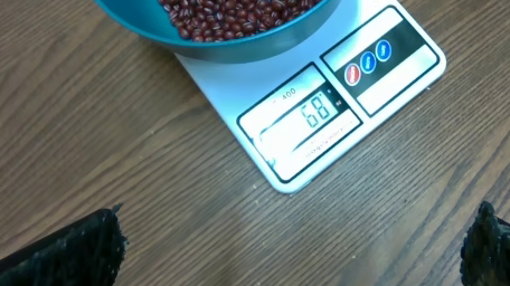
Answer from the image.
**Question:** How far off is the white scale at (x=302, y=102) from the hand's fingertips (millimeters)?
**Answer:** 158 millimeters

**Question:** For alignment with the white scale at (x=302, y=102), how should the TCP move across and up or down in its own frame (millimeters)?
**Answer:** 2 millimeters right / 37 millimeters down

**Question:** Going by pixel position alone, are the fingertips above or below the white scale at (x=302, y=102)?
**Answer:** below

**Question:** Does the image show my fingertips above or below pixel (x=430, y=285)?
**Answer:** above

